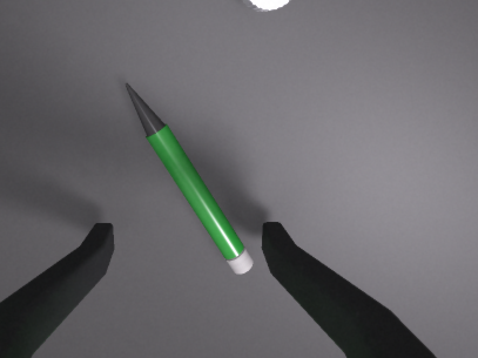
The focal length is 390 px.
Prompt: What horizontal-and-vertical displacement aligns the gripper with the pen? In inches, please. Reply in plain English.
Response: The offset is 0.1 inches to the right and 1.0 inches up.

Prompt: Determine whether point (334, 195) is positioned to the right of the gripper in the frame.
Response: Yep.

Prompt: distance from fingertips to point (179, 225)? In inches, please. Reply in plain English.
Response: About 0.4 inches straight-line.

Prompt: how far ahead along the gripper direction is point (334, 195)
In inches, please. Reply in plain English.
Response: Point (334, 195): 0.2 inches.

